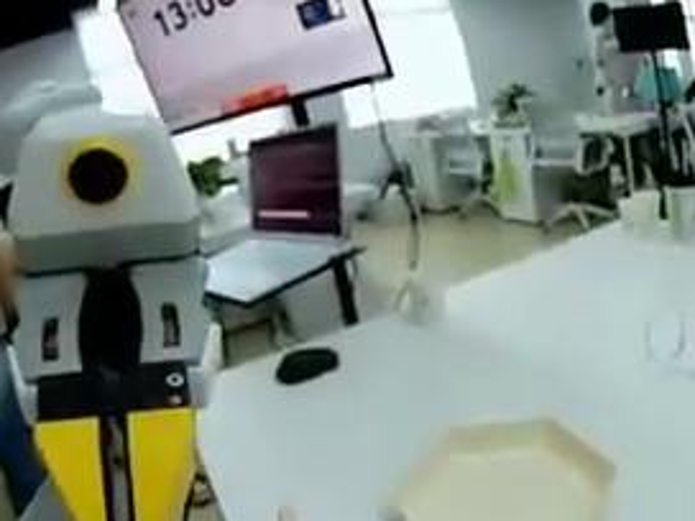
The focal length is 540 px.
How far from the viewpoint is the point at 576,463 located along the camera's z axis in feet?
1.562

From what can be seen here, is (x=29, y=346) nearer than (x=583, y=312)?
Yes

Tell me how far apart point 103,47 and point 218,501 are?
14.698 ft

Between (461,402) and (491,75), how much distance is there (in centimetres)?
557.4

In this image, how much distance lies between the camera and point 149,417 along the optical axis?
171mm

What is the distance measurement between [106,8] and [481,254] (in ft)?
11.547

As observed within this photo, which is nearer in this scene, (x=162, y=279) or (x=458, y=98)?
(x=162, y=279)

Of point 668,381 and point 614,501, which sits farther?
point 668,381

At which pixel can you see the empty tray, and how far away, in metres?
(512, 499), 0.466 metres

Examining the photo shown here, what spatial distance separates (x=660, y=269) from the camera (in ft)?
3.022

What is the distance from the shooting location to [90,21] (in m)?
3.950

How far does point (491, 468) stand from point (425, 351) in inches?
12.23

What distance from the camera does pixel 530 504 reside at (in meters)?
0.453

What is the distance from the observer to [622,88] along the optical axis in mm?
3932

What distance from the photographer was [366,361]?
82.1cm

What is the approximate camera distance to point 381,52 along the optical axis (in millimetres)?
857

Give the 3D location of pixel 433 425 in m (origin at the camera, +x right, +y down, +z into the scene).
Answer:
(0.108, 0.192, 0.623)

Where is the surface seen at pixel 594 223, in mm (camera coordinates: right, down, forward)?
(1909, -303, 3845)

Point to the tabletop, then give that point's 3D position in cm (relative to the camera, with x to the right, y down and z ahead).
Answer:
(614, 358), at (37.3, 12.3, 67.1)
